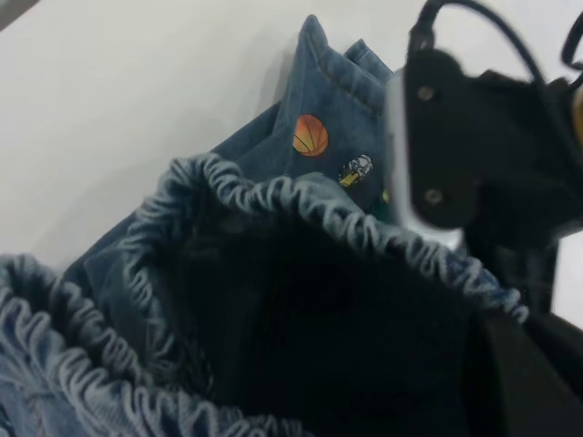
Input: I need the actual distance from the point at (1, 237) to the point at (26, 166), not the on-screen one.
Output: around 0.042m
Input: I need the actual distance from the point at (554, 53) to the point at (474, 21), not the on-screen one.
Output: around 0.066m
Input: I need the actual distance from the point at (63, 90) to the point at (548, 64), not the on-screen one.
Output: around 0.338m
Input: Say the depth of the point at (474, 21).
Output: around 0.416m
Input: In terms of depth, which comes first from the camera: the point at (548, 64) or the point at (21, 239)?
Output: the point at (21, 239)
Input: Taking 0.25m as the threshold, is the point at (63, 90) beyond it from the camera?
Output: yes
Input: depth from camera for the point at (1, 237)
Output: around 0.301m
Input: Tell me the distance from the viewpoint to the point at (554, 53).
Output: around 0.421m
